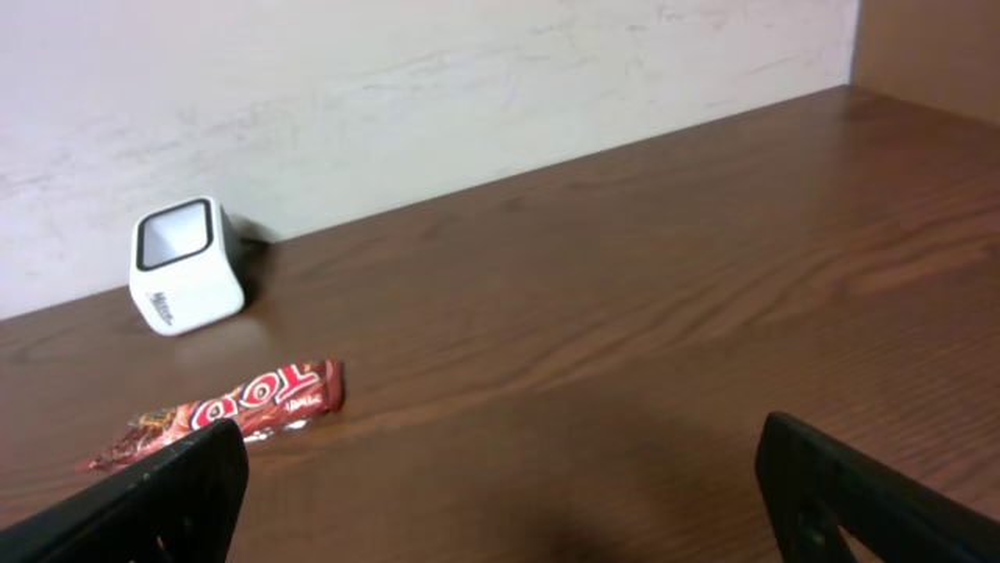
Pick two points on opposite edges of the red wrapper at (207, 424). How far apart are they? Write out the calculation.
True size: about 19.1 cm
Edge pixels: (84, 467), (342, 379)
Size in pixels = sqrt((342 - 84)^2 + (467 - 379)^2) = 273 px
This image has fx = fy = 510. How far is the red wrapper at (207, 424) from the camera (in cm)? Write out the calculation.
Distance = focal length * true size / size in pixels = 510 * 19.1 / 273 = 35.7 cm
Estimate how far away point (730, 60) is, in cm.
58.2
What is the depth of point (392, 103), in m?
0.54
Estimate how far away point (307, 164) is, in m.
0.56
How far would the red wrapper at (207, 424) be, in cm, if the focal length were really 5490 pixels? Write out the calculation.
Distance = focal length * true size / size in pixels = 5490 * 19.1 / 273 = 384.1 cm
